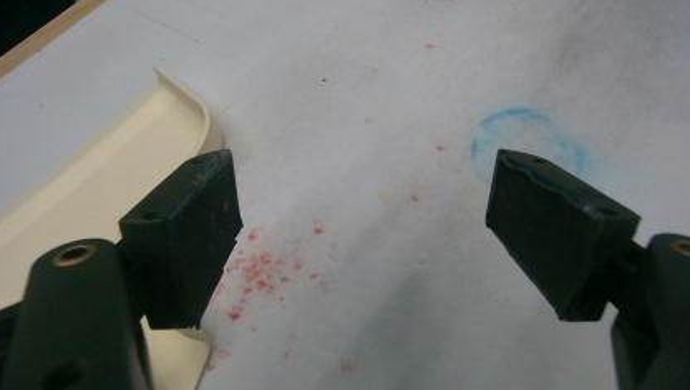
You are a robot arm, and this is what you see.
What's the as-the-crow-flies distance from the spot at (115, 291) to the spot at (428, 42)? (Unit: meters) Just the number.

0.202

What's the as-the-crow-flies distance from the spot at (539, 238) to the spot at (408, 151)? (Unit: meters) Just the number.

0.095

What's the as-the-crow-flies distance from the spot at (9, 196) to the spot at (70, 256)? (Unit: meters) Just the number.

0.229

